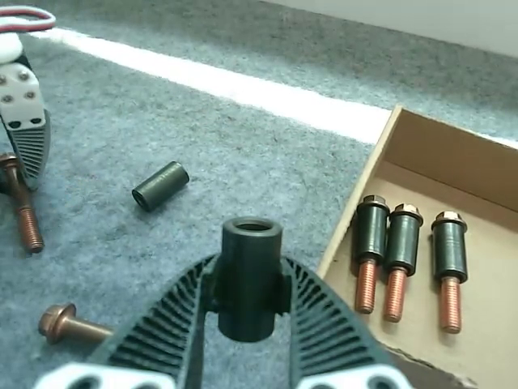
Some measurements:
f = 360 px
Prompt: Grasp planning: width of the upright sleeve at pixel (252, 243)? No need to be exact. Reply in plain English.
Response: Width-wise, the upright sleeve at pixel (252, 243) comes in at 1 inch.

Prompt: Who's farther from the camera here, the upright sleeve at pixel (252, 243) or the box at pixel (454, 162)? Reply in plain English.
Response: As for the upright sleeve at pixel (252, 243) and the box at pixel (454, 162), the farther away is the box.

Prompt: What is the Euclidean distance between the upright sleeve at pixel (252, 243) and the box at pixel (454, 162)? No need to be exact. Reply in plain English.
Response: The distance separating the upright sleeve at pixel (252, 243) and the box at pixel (454, 162) is roughly 8 inches.

